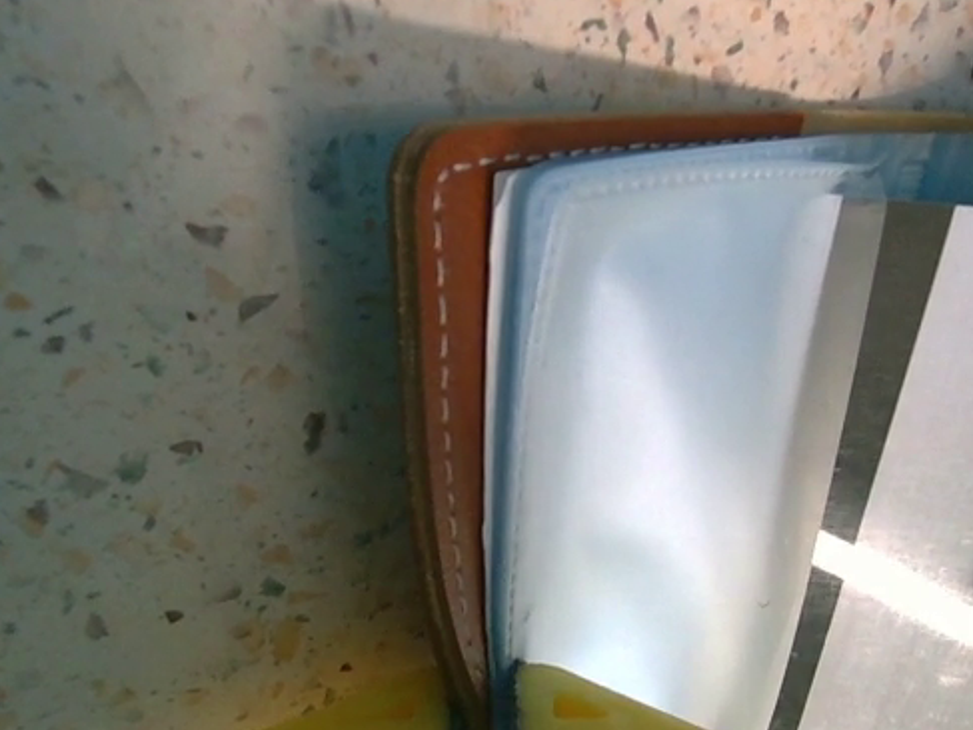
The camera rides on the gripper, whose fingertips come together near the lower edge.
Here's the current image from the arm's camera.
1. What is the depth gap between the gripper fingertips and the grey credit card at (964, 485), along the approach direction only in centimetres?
2.1 cm
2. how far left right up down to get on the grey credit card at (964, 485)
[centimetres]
6.3 cm right; 1.9 cm up
